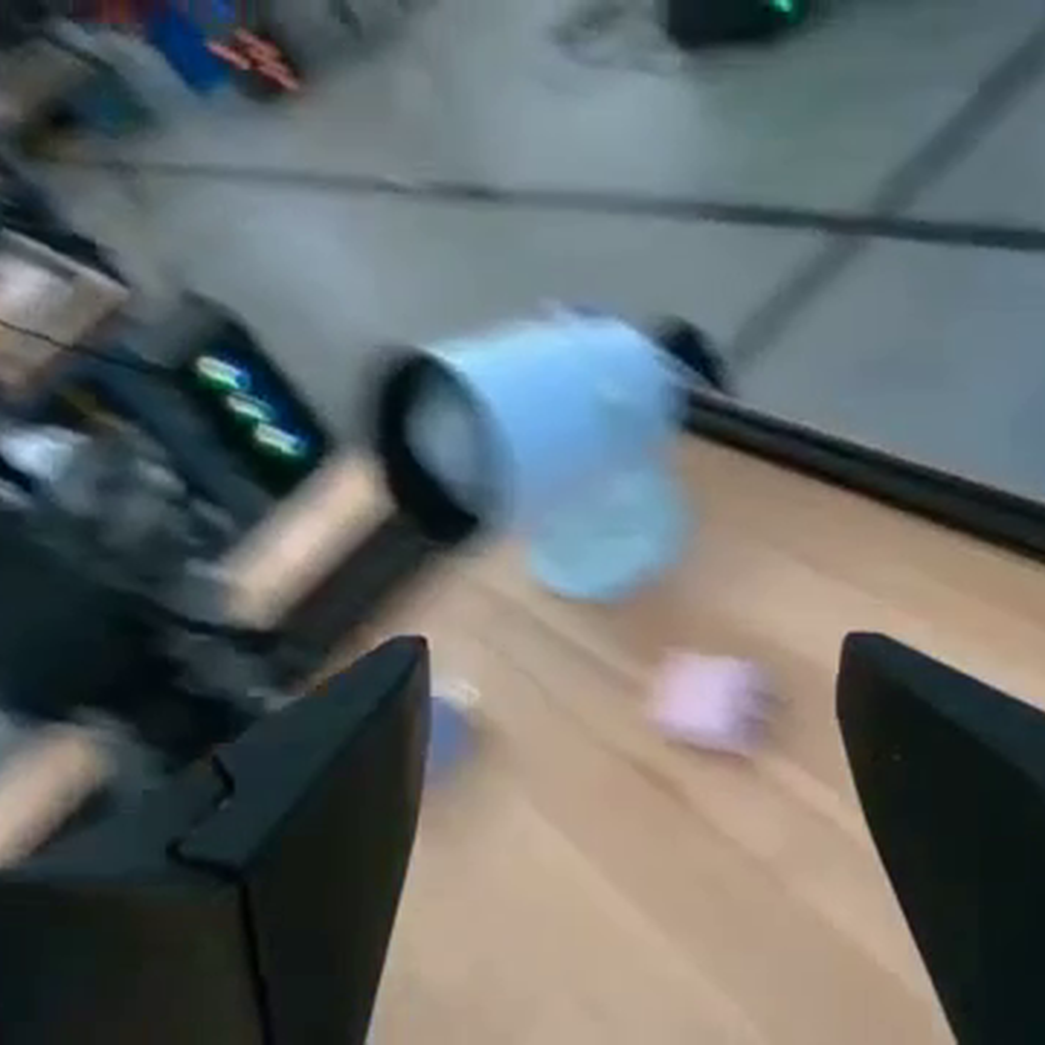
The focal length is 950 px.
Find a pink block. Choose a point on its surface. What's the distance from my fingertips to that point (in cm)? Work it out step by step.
Where the fingertips would meet: pixel (648, 680), depth: about 10.9 cm
Pink block: pixel (712, 686), depth: about 44.7 cm
Ahead = object depth - fingertip depth = 44.7 - 10.9 = 33.8 cm
Right of the fingertips: about 6.3 cm
Down from the fingertips: about 6.0 cm
Straight-line distance = sqrt(ahead^2 + right^2 + down^2) = sqrt(33.8^2 + 6.3^2 + 6.0^2) = 34.9 cm
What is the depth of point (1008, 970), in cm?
7.4
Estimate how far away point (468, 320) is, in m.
2.854
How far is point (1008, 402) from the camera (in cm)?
164.4
